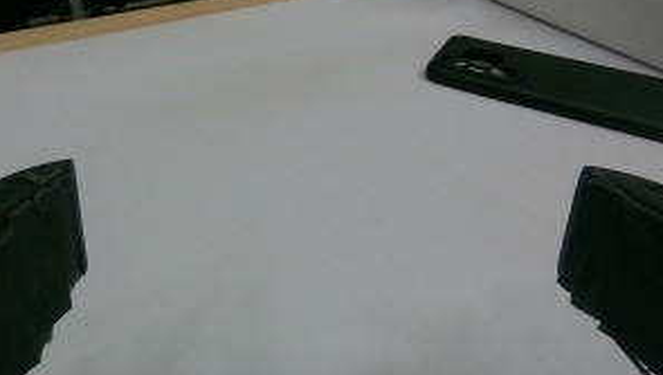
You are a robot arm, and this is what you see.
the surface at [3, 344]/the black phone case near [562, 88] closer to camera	The surface at [3, 344]
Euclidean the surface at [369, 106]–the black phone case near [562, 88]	13.0 cm
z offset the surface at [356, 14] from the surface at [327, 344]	26.6 cm
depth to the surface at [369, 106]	32.0 cm
